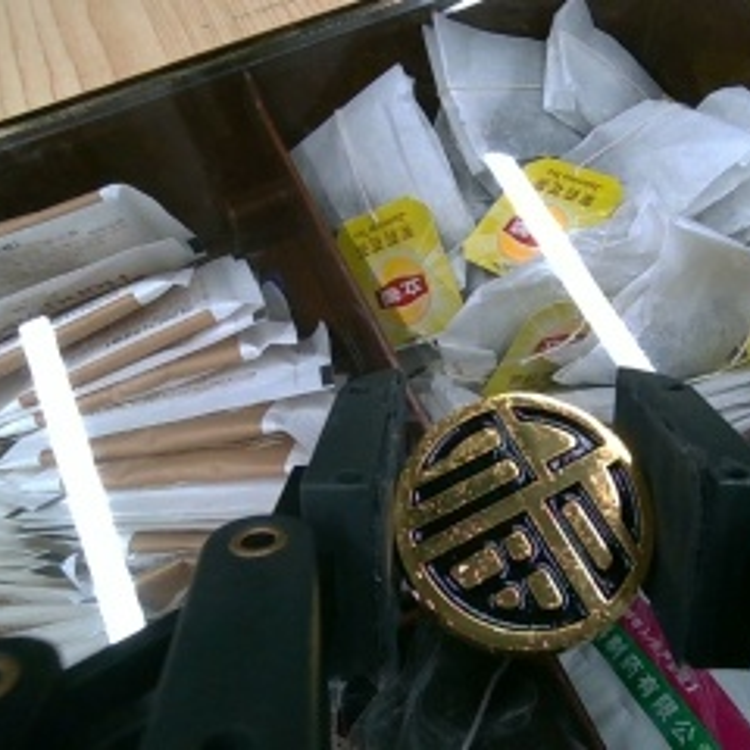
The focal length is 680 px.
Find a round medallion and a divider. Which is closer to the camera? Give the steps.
Round medallion: at (520, 520), depth ≈ 8.1 cm
Divider: at (289, 173), depth ≈ 15.6 cm
Depths: 8.1 < 15.6
Closer: round medallion
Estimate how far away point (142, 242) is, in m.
0.15
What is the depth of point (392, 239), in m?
0.16
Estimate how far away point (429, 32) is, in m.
0.17
